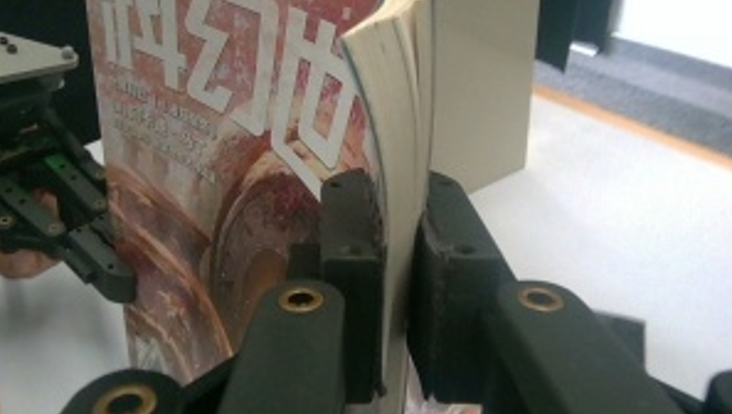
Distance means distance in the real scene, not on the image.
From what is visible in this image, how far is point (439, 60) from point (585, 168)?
0.17 m

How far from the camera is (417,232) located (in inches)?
3.34

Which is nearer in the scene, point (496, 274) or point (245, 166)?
point (496, 274)

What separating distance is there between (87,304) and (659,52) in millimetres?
1900

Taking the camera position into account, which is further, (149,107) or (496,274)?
(149,107)

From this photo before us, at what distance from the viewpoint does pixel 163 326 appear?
0.766 feet

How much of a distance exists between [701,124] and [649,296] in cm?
149.0

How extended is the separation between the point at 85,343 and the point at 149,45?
25.4 cm

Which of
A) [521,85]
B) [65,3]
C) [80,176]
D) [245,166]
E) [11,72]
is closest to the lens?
[245,166]

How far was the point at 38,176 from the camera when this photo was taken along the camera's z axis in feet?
0.92

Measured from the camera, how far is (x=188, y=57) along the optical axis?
16.1 cm

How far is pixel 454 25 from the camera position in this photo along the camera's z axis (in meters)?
0.33

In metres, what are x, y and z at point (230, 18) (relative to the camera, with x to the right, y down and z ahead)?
(-0.035, -0.048, 0.134)

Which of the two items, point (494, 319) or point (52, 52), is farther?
point (52, 52)

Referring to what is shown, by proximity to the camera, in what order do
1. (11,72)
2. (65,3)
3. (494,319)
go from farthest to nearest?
(65,3)
(11,72)
(494,319)

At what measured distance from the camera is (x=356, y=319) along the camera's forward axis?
77 mm

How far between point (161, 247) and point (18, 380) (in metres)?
0.20

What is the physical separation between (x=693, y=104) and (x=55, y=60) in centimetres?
182.1

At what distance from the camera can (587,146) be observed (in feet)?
1.51

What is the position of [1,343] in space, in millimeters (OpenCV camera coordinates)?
(-250, 94, 358)

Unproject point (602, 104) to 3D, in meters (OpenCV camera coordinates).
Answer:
(0.742, -0.324, 1.705)

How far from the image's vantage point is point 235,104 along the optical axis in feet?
0.49

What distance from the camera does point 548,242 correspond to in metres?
0.38
